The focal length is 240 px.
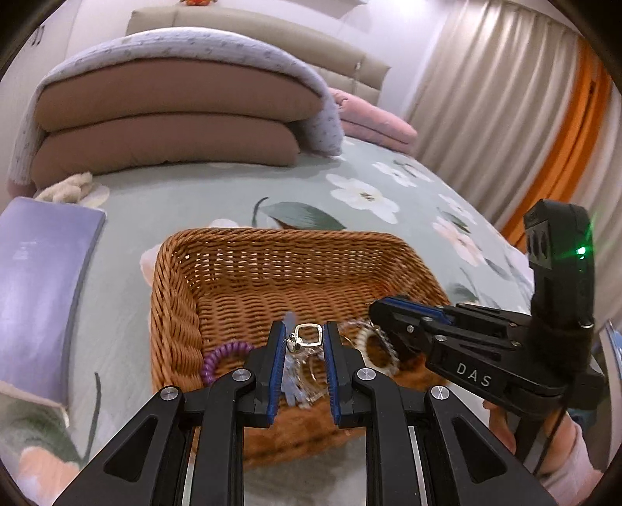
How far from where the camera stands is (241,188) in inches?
15.79

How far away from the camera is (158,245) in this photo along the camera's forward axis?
253 millimetres

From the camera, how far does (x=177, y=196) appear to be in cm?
33.1

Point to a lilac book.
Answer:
(35,280)

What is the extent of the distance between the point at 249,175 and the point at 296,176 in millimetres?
110

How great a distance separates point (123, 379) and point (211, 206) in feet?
0.895

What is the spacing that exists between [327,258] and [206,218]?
181 millimetres

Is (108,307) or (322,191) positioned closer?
(108,307)

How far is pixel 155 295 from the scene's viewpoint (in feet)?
0.471

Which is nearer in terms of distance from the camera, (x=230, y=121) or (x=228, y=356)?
(x=228, y=356)

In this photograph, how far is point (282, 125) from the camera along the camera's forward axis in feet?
1.613

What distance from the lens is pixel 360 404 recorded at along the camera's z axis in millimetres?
70

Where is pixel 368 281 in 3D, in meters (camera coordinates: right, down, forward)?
(0.080, 0.020, 0.305)

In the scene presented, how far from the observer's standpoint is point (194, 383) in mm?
141

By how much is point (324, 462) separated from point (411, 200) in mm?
692

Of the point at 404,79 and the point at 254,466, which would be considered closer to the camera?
the point at 254,466

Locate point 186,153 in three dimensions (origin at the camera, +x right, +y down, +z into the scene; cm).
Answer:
(-23.4, -21.9, 39.0)

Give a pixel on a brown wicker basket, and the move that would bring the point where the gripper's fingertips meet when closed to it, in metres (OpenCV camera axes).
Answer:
(296, 249), offset (-0.010, -0.052, 0.114)

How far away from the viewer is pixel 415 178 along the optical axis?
0.933 m

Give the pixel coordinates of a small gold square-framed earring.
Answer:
(307, 336)
